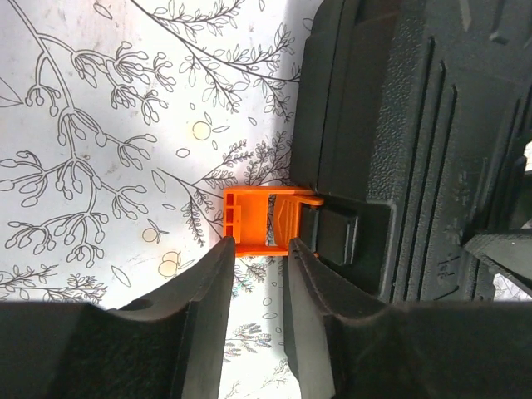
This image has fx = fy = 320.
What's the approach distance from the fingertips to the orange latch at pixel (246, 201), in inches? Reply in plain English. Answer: The approach-axis offset between the TCP and the orange latch at pixel (246, 201) is 1 inch.
